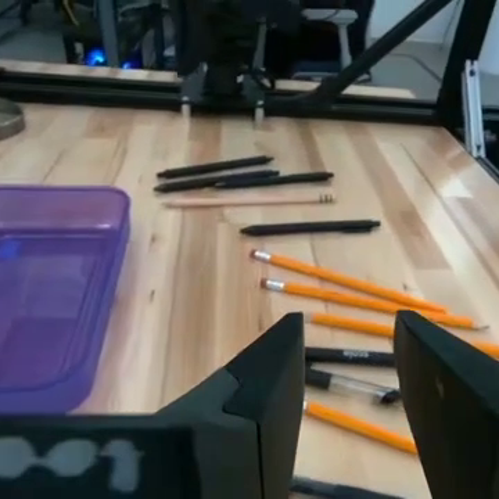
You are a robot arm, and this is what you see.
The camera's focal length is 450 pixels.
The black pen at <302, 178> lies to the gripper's left.
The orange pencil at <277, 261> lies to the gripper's left.
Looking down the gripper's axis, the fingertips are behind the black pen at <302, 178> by forty-three centimetres.
